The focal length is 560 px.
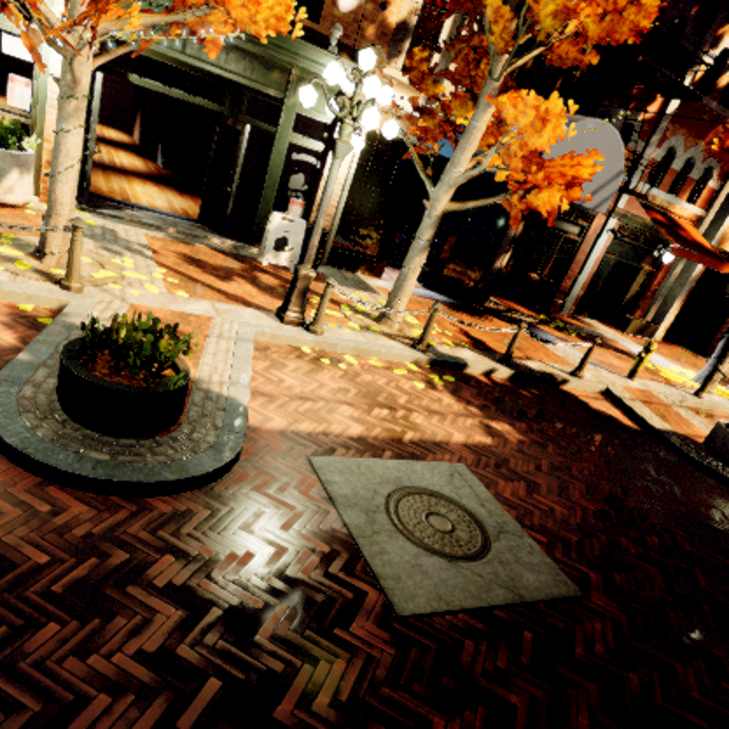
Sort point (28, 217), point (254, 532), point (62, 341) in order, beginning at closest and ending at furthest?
point (254, 532) < point (62, 341) < point (28, 217)

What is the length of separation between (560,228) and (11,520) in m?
16.8

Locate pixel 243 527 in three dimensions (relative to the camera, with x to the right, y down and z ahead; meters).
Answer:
(-0.96, 1.30, 4.28)

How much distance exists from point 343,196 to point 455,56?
4326 millimetres

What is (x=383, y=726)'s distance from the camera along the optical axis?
10.2 feet

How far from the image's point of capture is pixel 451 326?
12157 mm

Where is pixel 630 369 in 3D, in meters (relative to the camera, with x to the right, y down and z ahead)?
(6.11, 0.20, 13.22)

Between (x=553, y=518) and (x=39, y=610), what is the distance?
508cm

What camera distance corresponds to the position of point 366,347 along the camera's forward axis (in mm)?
8851

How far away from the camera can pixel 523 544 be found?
542 cm

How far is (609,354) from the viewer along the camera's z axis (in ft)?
50.2

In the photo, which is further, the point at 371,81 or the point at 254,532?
the point at 371,81

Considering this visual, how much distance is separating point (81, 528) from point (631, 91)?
1630cm

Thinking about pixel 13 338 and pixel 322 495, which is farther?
pixel 13 338

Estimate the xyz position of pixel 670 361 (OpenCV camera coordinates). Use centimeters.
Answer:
(935, 1, 1764)

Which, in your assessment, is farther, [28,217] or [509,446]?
[28,217]

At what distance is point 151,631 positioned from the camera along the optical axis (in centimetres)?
314

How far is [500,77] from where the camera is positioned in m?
8.98

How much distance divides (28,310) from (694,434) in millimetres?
11324

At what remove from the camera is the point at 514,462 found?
283 inches

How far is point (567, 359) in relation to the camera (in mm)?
12931

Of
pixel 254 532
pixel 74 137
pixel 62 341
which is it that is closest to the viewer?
pixel 254 532

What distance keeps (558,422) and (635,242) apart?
12.1 m
